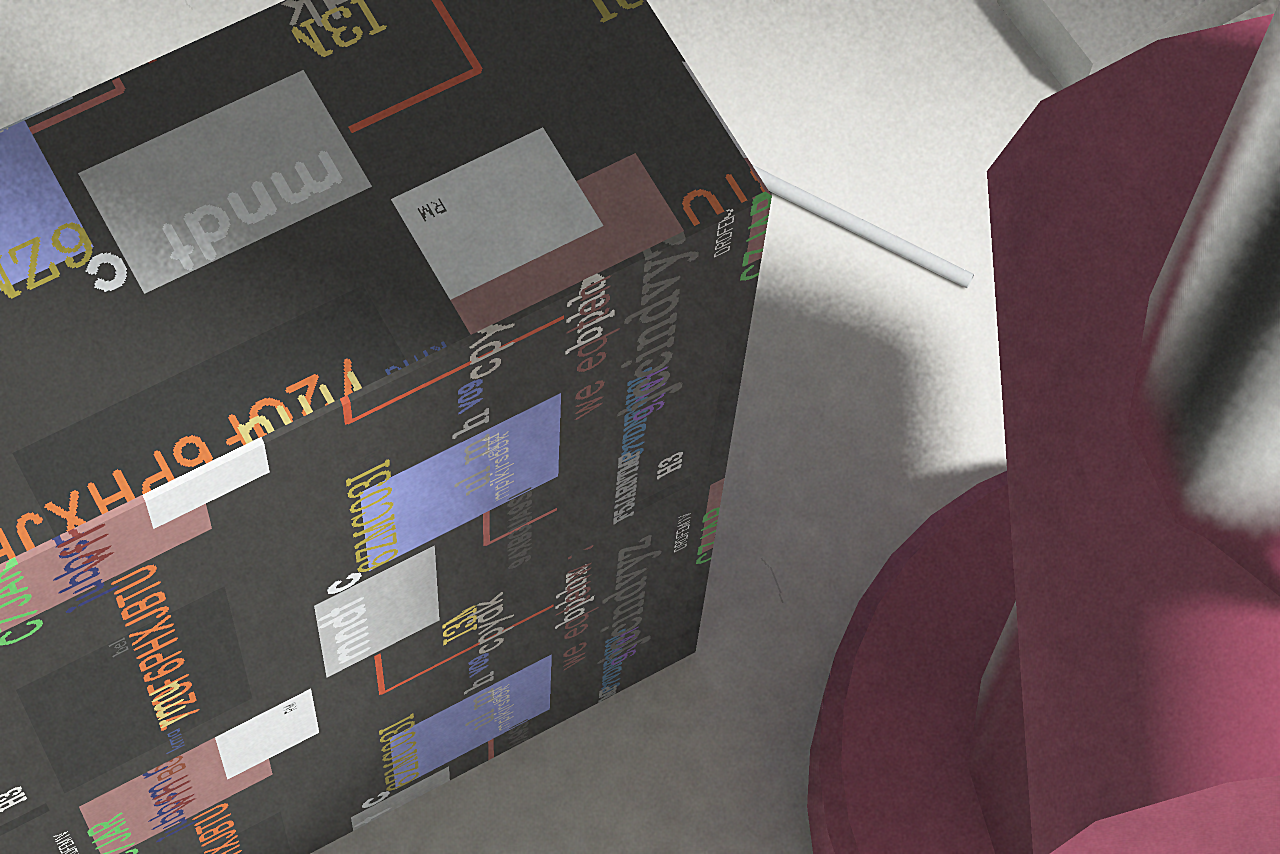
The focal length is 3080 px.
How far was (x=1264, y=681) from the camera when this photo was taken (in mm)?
423

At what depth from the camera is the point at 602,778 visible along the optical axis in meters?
0.642

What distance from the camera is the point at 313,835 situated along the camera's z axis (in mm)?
622

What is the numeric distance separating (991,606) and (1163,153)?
0.594 ft

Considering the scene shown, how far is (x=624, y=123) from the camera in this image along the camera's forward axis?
0.463m

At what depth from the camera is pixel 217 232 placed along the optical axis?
453 millimetres

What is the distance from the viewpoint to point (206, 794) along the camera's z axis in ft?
1.851

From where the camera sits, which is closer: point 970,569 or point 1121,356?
point 1121,356

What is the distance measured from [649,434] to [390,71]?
0.088 m

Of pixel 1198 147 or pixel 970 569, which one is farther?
pixel 970 569

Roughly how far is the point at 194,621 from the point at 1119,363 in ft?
0.493

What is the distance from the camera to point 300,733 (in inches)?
22.13

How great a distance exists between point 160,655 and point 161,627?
11mm

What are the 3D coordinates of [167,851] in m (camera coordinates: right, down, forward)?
(-0.089, 0.080, 0.581)

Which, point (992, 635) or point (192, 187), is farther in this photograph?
point (992, 635)

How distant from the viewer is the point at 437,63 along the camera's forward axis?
466 mm

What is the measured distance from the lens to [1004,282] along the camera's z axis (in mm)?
491

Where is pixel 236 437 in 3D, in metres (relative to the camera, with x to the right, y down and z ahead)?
(-0.058, 0.002, 0.441)

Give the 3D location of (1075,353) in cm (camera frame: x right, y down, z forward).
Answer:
(6.5, -1.1, 46.3)

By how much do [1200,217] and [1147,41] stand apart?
11.62 inches

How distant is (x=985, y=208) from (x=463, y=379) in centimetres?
26.4
